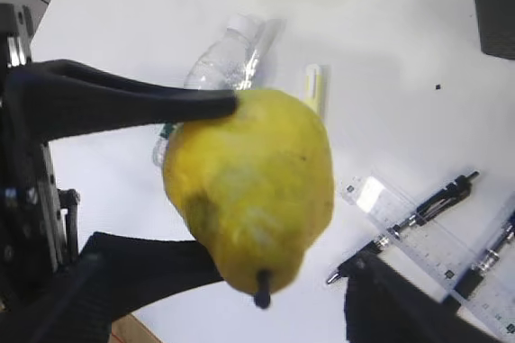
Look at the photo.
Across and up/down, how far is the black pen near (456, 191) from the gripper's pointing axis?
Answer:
18.0 cm right, 7.9 cm down
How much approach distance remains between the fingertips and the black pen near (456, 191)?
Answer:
roughly 19.9 cm
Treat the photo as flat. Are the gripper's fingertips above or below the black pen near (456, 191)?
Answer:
below
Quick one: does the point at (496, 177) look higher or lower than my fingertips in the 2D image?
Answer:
higher
